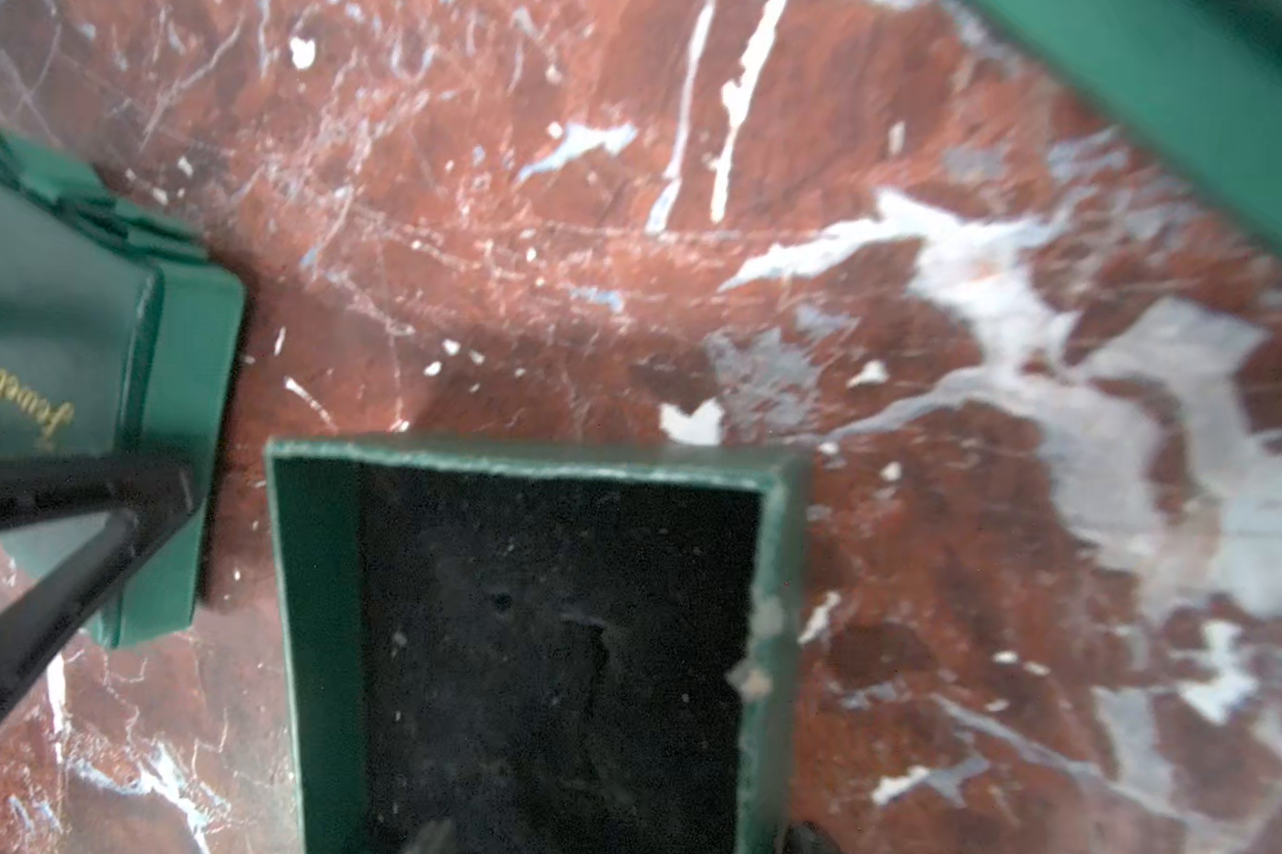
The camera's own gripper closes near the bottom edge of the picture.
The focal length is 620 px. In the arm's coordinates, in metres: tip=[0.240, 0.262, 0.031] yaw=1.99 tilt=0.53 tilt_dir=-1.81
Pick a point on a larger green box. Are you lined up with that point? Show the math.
Larger green box: pixel (1278, 129)
Where the gripper would land: (659, 782)
Offset right in the image ≈ 0.062 m
Offset up in the image ≈ 0.085 m
Image right, in the arm's axes = (cos(yaw), sin(yaw)) = (cos(1.99), sin(1.99)) = (-0.407, 0.913)
Image up, in the arm's axes = (-sin(yaw), cos(yaw)) = (-0.913, -0.407)
Move = offset right × image right + offset up × image up = 0.062 × (-0.407, 0.913) + 0.085 × (-0.913, -0.407) = (-0.103, 0.022) m
New position = tip + move = (0.240, 0.262) + (-0.103, 0.022) = (0.137, 0.284) m
Distance to move = √((-0.103)² + 0.022²) = 0.105 m
Lined up (within 0.02 m)? 0.105 ≥ 0.02, so no
